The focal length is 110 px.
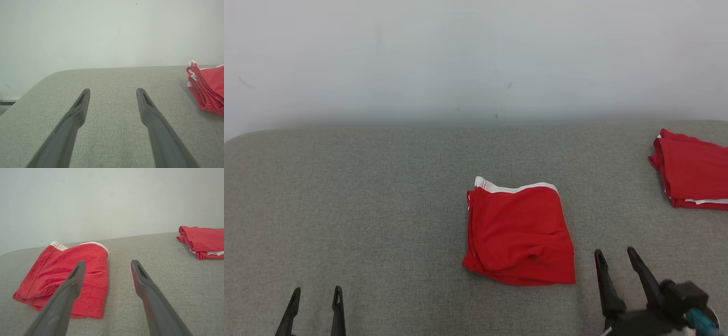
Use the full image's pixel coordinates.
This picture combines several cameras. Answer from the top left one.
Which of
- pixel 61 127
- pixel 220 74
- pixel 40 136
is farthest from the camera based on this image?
pixel 220 74

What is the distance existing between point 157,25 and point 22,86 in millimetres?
944

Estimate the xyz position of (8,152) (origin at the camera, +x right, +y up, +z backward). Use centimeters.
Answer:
(-19.3, -12.9, -19.5)

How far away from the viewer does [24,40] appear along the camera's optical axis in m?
0.638

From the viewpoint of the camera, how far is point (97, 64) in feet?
2.251

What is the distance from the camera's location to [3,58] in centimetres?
69.4

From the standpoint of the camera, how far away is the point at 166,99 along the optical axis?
0.278 m

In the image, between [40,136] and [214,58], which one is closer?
[40,136]

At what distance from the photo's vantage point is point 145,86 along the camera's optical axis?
1.088ft

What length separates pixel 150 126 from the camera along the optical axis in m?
0.077

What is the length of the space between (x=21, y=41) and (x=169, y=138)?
2.784 feet

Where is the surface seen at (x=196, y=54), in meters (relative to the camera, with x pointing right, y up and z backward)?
(0.476, 0.167, -0.632)

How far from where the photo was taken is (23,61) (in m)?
0.699

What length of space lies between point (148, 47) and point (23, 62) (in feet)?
2.497

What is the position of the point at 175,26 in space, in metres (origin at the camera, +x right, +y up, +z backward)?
(0.323, 0.291, -0.576)

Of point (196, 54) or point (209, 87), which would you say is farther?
point (196, 54)

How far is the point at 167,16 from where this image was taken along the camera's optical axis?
21.96 inches

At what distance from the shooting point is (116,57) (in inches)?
26.10

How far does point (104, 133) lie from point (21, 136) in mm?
175

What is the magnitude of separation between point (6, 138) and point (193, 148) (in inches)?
14.36

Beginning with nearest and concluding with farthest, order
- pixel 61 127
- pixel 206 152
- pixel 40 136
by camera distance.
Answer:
pixel 61 127
pixel 206 152
pixel 40 136

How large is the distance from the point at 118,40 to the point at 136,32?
0.103 meters

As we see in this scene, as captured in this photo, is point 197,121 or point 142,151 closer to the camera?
point 142,151
